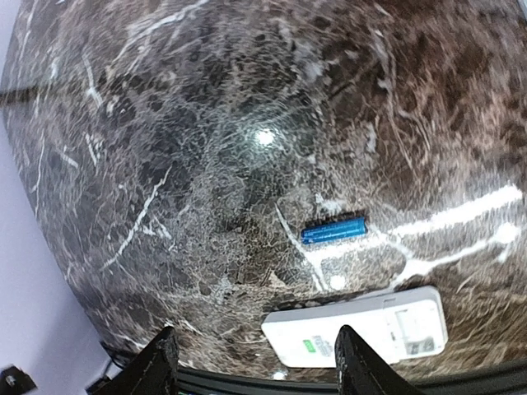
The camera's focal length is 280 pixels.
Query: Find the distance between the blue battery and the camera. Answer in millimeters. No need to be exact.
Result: 158
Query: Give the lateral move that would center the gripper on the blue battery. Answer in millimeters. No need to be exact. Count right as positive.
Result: 54
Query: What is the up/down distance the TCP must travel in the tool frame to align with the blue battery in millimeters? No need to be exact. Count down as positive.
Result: -3
